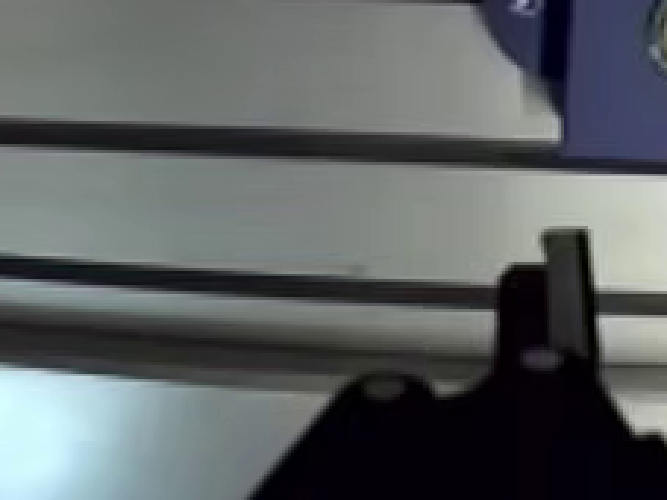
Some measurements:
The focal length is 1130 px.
Q1. Is it the case that the surface at (x=39, y=439) is closer to the camera than the surface at (x=536, y=175)? Reply YES or NO.
A1. NO.

Q2. Compared with the surface at (x=406, y=89), is the surface at (x=262, y=372) farther from the camera? Reply YES or NO.
A2. YES.

Q3. Camera distance of the surface at (x=260, y=436), in mm? A rough figure will do. Say it as you would aloud.
A3. Three hundred seventy-six millimetres.

Q4. Estimate the distance between the camera and the surface at (x=545, y=210). [mm] A rough figure will do. Say it as you would aloud.
A4. Three hundred thirty millimetres.

